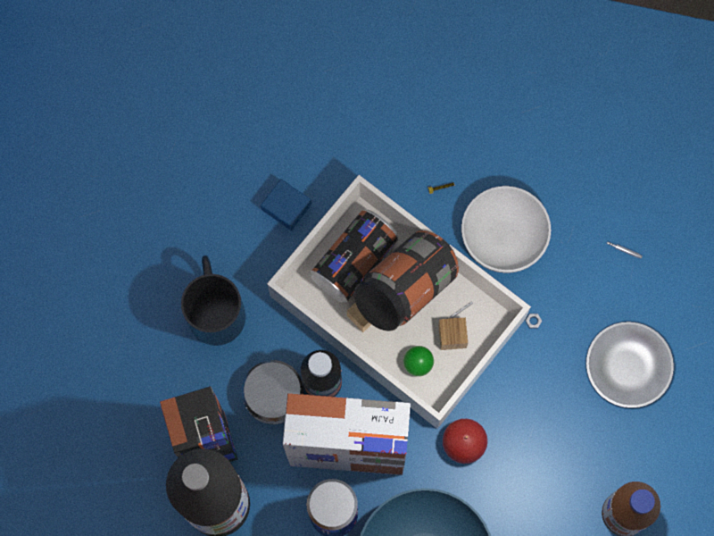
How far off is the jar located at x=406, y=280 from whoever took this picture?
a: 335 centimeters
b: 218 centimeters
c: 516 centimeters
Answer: b: 218 centimeters
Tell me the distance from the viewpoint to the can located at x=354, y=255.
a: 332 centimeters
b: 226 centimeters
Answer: b: 226 centimeters
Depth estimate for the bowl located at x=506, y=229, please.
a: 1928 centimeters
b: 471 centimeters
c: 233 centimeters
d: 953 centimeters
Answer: c: 233 centimeters
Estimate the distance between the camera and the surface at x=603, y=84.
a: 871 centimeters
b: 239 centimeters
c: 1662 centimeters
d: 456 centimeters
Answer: b: 239 centimeters
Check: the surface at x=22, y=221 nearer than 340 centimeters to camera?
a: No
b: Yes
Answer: b: Yes
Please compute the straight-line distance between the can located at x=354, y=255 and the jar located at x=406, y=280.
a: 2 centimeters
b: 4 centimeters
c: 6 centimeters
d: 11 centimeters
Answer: d: 11 centimeters
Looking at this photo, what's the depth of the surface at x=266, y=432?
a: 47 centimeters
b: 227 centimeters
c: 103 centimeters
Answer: b: 227 centimeters
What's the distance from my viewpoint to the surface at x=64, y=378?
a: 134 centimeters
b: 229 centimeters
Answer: b: 229 centimeters
